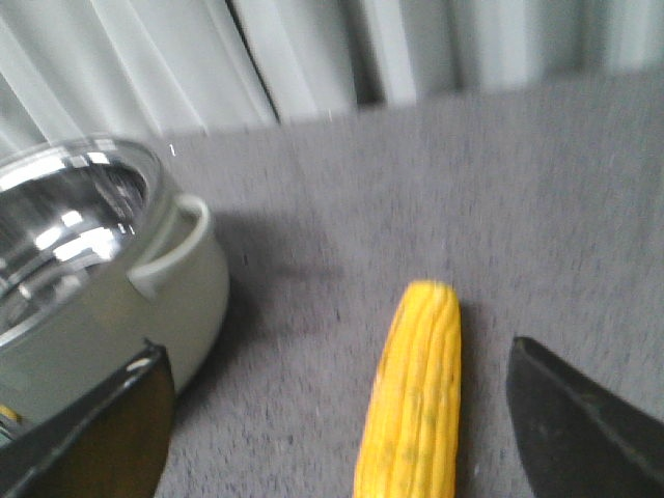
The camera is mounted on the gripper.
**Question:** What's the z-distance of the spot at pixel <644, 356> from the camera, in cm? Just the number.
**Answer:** 30.6

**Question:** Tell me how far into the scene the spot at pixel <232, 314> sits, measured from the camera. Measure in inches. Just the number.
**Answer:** 16.6

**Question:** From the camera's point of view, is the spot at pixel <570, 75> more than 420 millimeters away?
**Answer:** Yep.

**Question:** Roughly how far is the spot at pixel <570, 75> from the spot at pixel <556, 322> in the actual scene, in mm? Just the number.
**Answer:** 349

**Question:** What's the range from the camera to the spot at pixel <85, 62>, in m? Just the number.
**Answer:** 0.667

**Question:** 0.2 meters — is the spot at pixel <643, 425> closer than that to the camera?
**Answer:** Yep.

